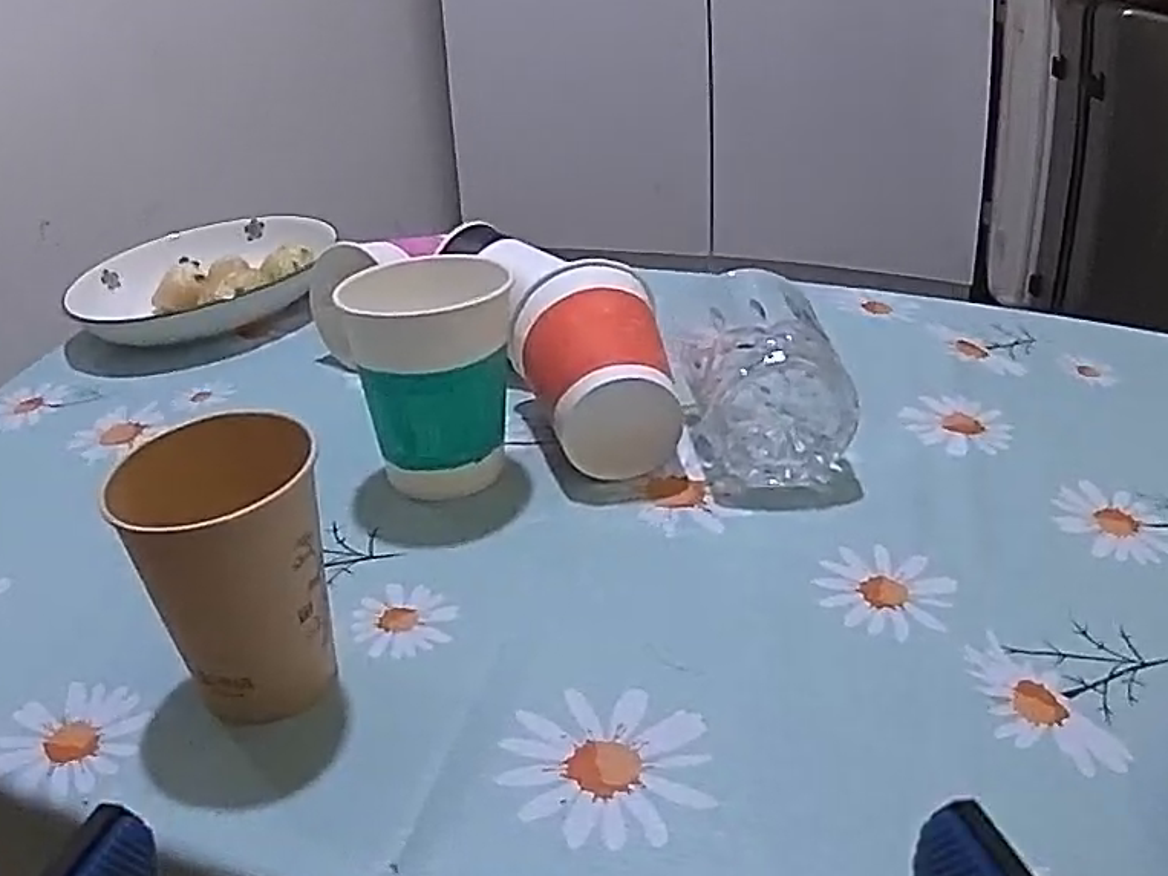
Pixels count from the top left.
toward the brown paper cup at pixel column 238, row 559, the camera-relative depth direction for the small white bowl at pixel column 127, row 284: closer
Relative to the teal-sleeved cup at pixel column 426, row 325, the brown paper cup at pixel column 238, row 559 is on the left in the image.
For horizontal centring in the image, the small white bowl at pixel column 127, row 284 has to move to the right.
